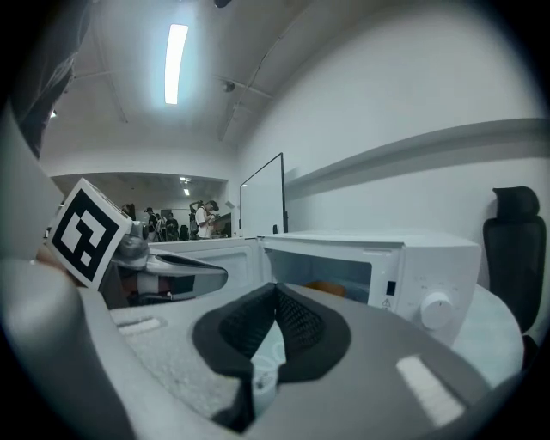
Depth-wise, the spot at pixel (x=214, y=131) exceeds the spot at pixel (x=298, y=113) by 1.48 meters.
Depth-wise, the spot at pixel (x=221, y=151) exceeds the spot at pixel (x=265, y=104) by 1.02 meters.
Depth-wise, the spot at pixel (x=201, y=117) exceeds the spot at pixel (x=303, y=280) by 1.63 meters.
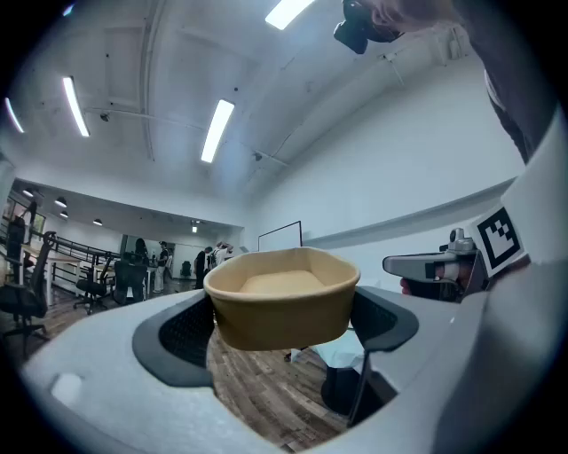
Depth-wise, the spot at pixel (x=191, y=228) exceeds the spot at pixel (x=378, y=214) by 4.19 meters.
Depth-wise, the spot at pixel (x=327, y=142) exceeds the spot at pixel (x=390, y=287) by 0.84 meters.
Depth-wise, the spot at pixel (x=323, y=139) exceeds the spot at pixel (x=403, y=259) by 1.83 meters.
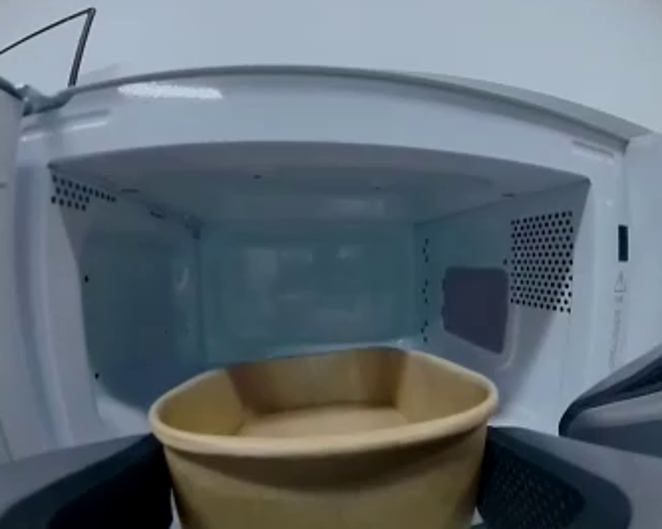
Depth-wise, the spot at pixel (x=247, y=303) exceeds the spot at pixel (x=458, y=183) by 0.19 meters.
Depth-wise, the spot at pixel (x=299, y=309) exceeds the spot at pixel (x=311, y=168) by 0.24 meters.
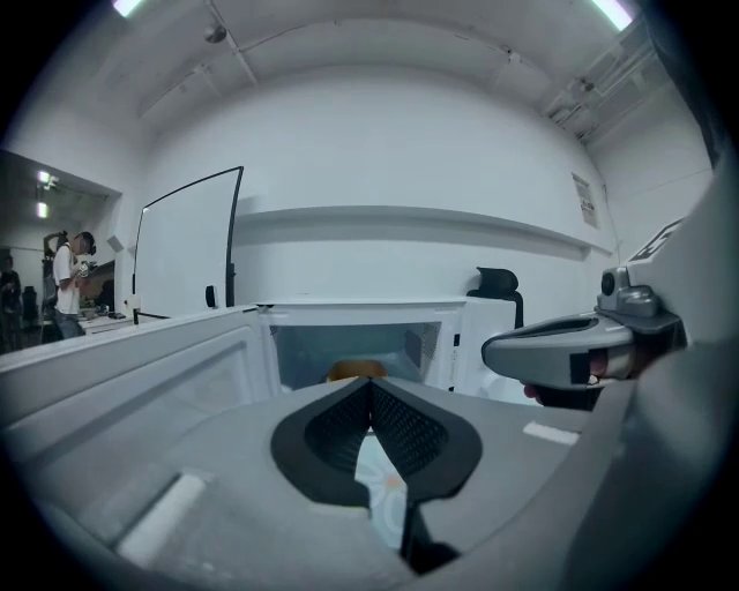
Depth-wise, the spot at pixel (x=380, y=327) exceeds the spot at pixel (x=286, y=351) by 0.16 meters.
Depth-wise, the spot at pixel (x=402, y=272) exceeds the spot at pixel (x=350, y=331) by 0.54 meters.
